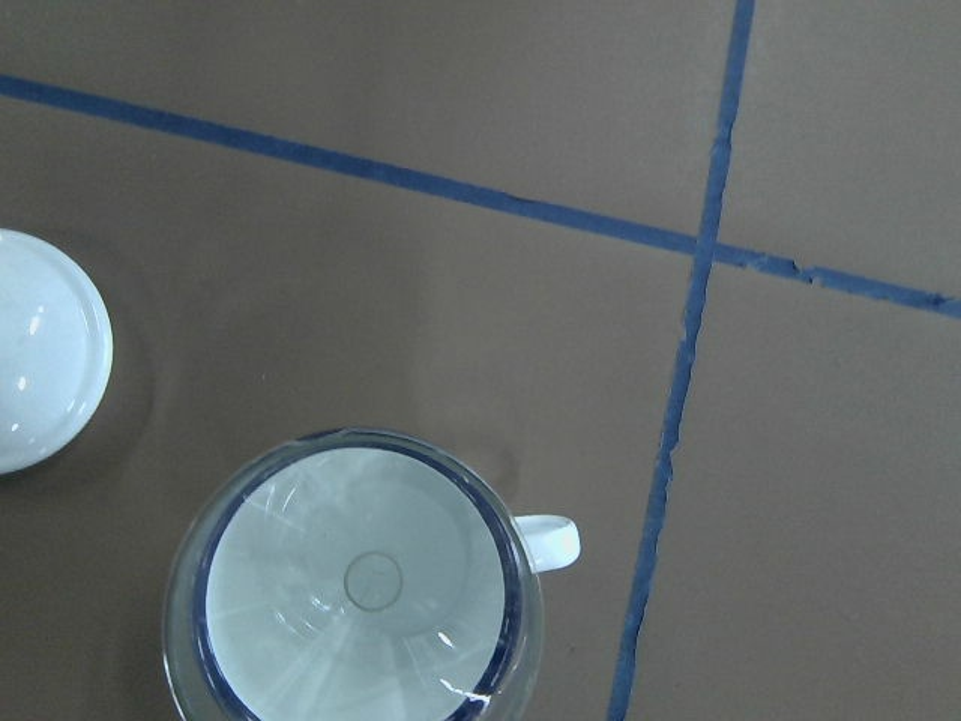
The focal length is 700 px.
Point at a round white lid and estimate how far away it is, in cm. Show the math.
Position in the image: (54, 323)
Endpoints: (56, 248), (56, 451)
Size in the image = 451 - 248 = 203 px
Physical size ~ 9.2 cm
Depth = focal length * physical size / size in the image = 700 * 9.2 / 203 = 31.7 cm
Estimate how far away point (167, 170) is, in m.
0.333
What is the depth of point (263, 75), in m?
0.340
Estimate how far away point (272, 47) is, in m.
0.341
